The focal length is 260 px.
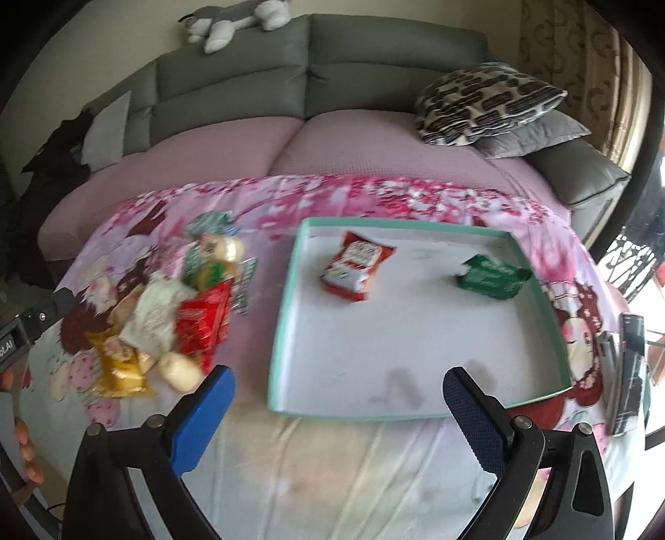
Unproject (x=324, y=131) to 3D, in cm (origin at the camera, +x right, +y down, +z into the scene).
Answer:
(-3.4, -44.0, 59.6)

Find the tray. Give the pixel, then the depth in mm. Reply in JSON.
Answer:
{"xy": [286, 291], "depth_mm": 243}

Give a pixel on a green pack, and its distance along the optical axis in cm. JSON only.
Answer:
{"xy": [490, 276], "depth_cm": 23.7}

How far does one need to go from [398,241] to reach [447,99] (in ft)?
1.574

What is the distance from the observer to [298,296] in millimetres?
271

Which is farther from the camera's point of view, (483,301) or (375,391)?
(483,301)

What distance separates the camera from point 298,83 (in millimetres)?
745

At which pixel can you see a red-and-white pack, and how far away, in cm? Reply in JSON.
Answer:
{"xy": [355, 265], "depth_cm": 26.3}

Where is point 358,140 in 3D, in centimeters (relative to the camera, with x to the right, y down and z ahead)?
(5.2, -36.7, 53.4)

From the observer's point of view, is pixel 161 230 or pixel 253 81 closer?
pixel 161 230

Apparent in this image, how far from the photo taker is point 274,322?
257 millimetres

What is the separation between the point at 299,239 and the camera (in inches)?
11.42

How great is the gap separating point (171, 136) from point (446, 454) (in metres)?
1.308

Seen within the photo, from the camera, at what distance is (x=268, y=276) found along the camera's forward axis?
0.293 meters

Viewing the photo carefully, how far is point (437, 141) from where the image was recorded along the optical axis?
0.500 m

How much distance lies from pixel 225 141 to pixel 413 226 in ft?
2.213

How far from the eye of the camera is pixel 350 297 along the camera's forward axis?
26.0cm

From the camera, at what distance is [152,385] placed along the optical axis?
21.1cm

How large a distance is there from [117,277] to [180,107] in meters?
0.981

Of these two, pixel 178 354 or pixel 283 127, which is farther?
pixel 283 127
